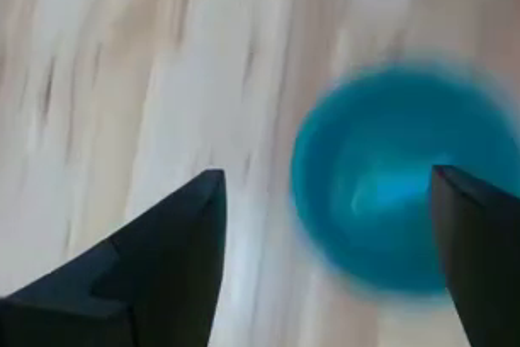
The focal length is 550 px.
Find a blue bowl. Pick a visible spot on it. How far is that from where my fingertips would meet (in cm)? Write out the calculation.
Where the fingertips would meet: pixel (324, 192), depth ~ 11.0 cm
Blue bowl: pixel (408, 176), depth ~ 30.9 cm
Forward = object depth - fingertip depth = 30.9 - 11.0 = 19.9 cm
Right of the fingertips ~ 6.6 cm
Down from the fingertips ~ 2.6 cm
Total distance = sqrt(forward**2 + right**2 + down**2) = sqrt(19.9**2 + 6.6**2 + 2.6**2) = 21.1 cm
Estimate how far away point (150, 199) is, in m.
0.372
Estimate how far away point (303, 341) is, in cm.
32.9
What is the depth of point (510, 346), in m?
0.076
